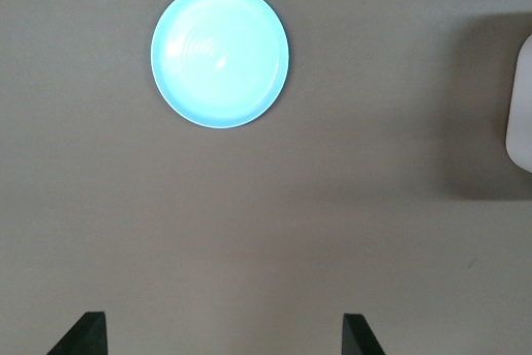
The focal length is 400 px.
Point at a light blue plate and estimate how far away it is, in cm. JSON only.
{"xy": [219, 40], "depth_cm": 53.9}
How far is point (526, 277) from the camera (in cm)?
62.0
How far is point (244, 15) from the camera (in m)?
0.527
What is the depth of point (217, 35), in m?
0.537
